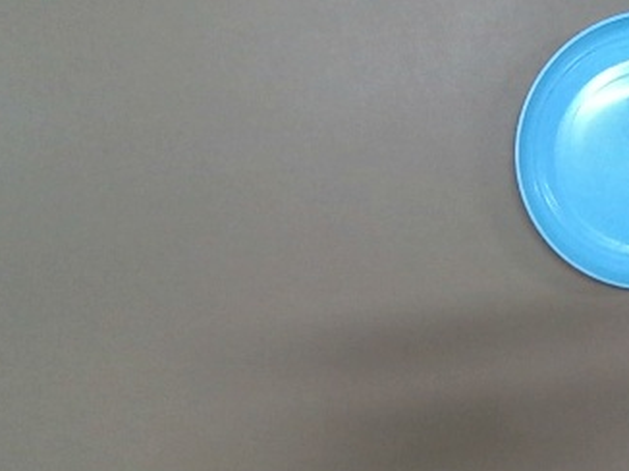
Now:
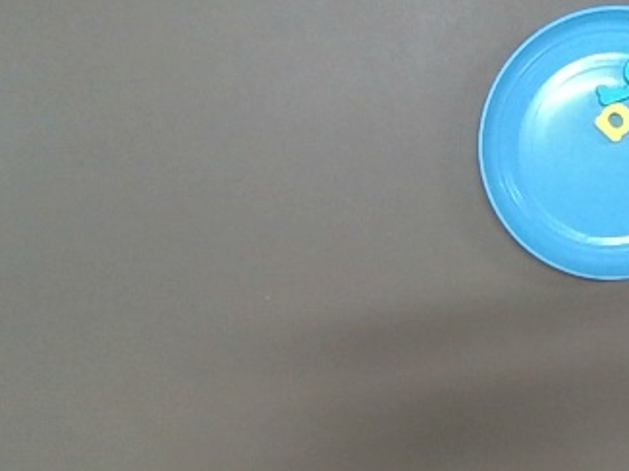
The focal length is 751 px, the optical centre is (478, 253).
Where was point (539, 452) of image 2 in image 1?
[563, 465]
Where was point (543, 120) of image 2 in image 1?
[580, 124]
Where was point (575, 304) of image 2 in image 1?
[607, 313]
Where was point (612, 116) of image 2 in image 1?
out of view
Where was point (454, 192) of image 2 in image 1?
[487, 194]
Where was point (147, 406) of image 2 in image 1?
[162, 404]
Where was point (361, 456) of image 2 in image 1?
[380, 463]
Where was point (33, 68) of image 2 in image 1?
[60, 53]
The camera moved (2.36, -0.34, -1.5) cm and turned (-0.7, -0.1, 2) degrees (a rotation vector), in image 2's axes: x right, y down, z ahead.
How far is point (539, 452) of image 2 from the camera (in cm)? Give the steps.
Same point in image 1: (563, 465)
Lens distortion: small
Corrected for the turn = (563, 465) rotated by (0.7, 0.1, -2) degrees = (571, 452)
Parallax in x = 571 - 539 = 32 px
Pixels from centre = 571 - 478 = 93 px
Depth = (focal length * move right - pixels from centre * move ahead) / parallax = (751 * 2.36 - 93 * (-1.5)) / 32 = (1772.36 - (-139.5)) / 32 = 1911.86 / 32 = 59.7 cm
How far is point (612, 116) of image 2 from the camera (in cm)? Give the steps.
Same point in image 1: out of view, so can't triangulate
Depth ~ 55.1 cm
